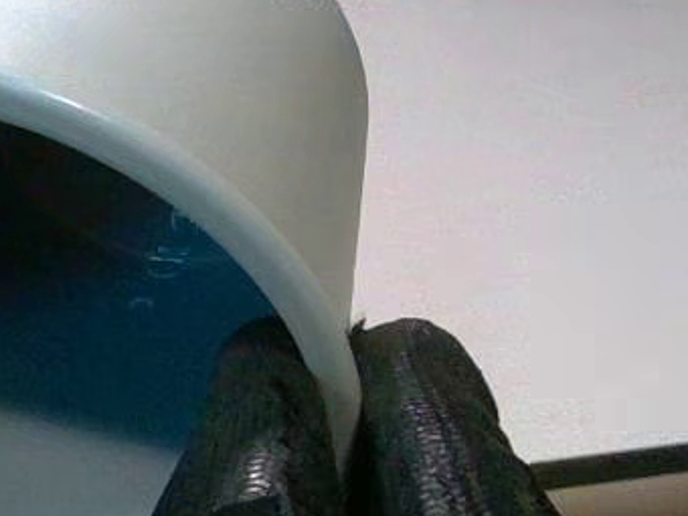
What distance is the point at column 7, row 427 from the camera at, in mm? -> Looks like 112 millimetres.
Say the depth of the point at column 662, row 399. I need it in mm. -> Approximately 285 millimetres.
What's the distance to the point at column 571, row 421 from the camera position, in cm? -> That's 27.8 centimetres.
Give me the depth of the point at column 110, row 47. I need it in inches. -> Approximately 3.0 inches.
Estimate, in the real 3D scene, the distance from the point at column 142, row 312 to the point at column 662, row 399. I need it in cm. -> Looks like 20.7 centimetres.
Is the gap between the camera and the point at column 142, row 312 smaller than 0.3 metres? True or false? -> true
